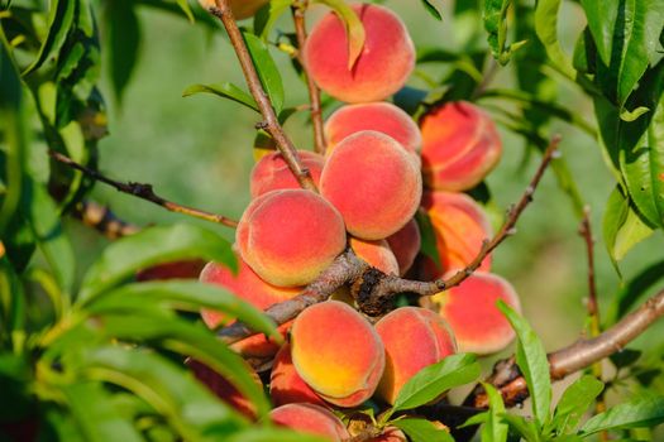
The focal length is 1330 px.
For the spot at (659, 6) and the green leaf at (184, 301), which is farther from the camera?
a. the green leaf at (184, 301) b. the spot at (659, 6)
b
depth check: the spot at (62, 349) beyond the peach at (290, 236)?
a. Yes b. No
b
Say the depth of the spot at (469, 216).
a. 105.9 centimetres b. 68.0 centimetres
a
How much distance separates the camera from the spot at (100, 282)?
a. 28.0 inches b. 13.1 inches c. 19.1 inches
a
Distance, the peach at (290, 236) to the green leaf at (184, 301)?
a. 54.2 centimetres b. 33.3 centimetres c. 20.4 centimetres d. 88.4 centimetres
c
